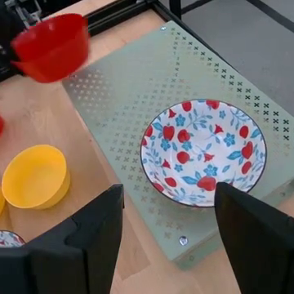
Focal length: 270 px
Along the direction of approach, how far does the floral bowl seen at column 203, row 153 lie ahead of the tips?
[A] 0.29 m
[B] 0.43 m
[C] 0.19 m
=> [C]
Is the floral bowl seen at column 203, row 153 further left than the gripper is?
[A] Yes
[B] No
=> [B]
